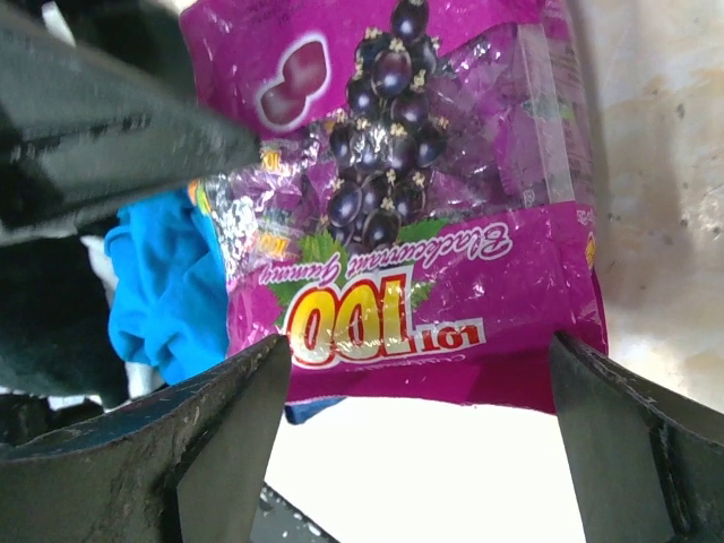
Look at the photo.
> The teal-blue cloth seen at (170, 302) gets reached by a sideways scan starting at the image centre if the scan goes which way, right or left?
Left
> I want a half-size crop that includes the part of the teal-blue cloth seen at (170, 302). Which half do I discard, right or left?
Right
